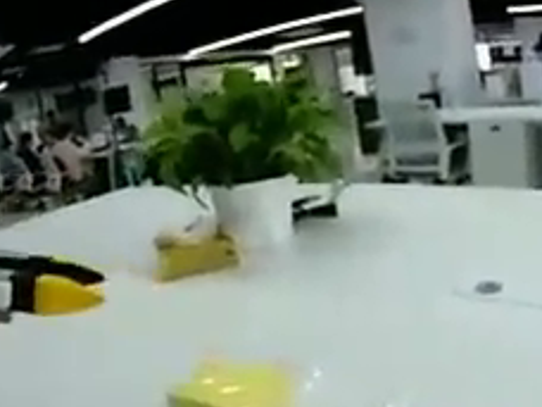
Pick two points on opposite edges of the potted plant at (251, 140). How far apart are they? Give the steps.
Physical size: about 25.7 cm
Opposite edges: (209, 193), (300, 79)
Apparent size = sqrt((300 - 209)^2 + (193 - 79)^2) = 146 px
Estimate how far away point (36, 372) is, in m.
0.576
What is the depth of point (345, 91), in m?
5.187
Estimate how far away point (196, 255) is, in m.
0.833
